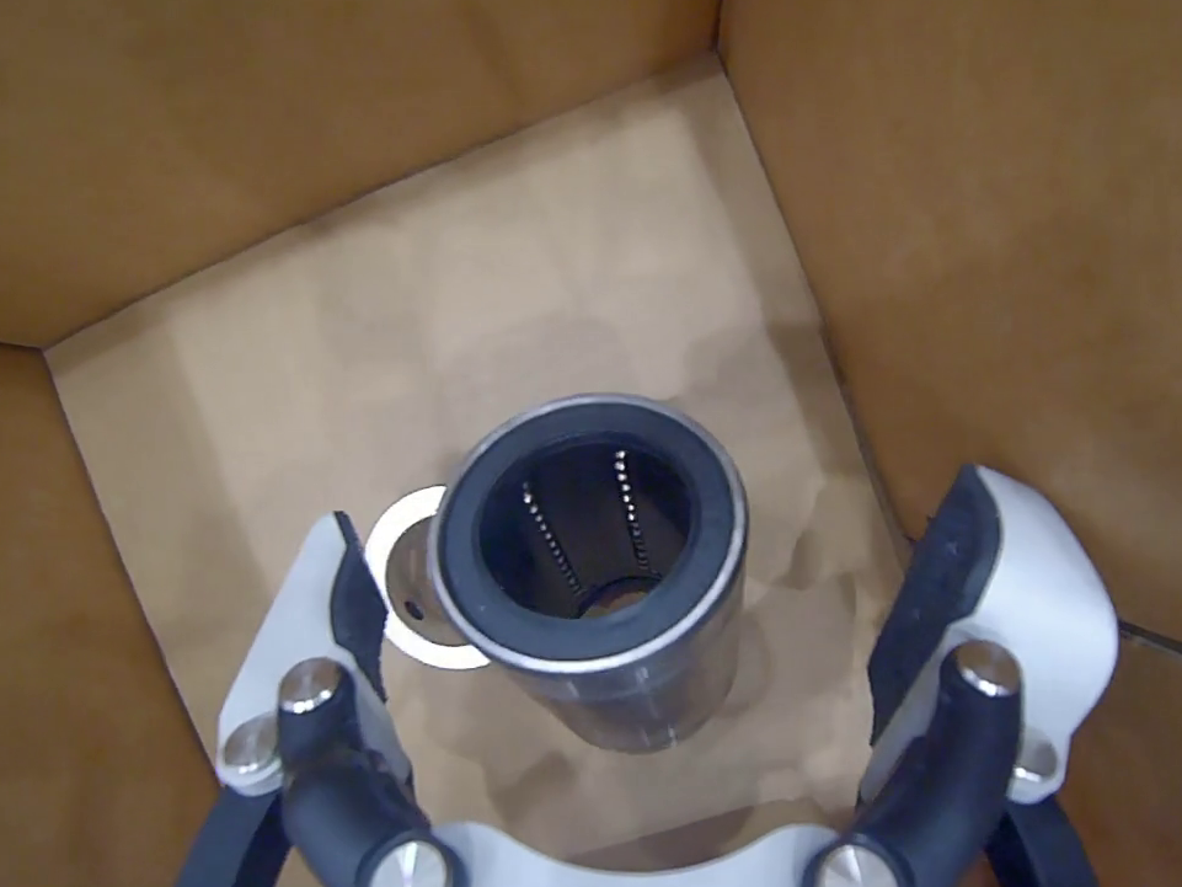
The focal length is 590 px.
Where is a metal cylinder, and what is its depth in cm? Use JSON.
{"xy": [587, 539], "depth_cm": 12.3}
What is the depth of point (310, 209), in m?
0.159
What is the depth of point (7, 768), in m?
0.123
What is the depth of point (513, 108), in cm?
15.1
